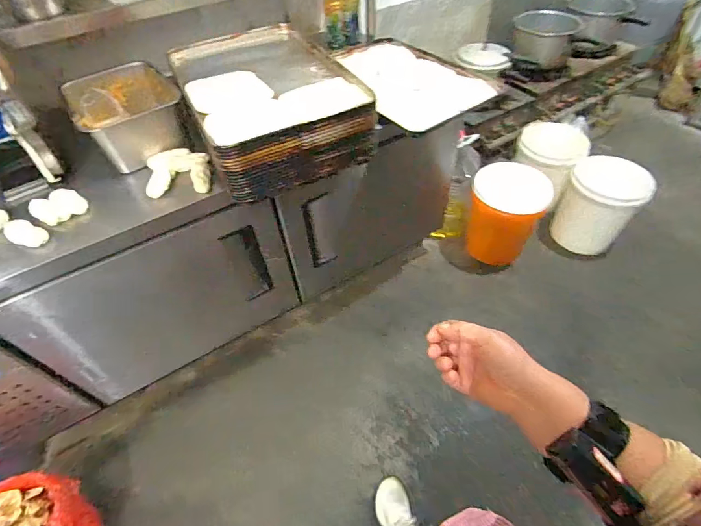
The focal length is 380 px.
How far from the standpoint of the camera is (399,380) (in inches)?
58.83

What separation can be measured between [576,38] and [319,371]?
2.11 metres

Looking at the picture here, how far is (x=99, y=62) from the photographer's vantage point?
1.24 m

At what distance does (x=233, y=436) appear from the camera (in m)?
1.34

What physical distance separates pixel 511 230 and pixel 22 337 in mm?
1758

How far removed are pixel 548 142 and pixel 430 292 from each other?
0.88 metres

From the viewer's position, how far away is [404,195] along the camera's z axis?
164.5cm

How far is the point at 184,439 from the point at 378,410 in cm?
69.7

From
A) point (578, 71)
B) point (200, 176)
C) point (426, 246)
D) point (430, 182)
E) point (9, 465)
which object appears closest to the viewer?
point (200, 176)

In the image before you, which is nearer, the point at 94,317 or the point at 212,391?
the point at 94,317

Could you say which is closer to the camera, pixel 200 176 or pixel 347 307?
pixel 200 176

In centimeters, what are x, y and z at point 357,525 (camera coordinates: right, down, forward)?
(2.2, 77.4, 110.6)

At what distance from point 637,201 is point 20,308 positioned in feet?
6.88

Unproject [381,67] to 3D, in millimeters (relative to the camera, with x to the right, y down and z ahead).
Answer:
(115, -713, 1371)

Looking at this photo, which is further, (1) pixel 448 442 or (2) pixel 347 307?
(2) pixel 347 307

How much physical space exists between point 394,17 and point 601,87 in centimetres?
127.4

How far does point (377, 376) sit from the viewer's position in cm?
149.4

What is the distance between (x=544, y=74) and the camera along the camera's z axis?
2.07 m

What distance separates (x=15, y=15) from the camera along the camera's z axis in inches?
39.49

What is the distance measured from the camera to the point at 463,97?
45.47 inches

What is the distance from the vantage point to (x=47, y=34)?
1.07 metres

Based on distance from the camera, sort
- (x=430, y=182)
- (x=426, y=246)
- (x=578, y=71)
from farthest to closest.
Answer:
(x=578, y=71) → (x=426, y=246) → (x=430, y=182)

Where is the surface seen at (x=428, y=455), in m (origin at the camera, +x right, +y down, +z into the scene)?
(0.261, 0.647, 1.262)
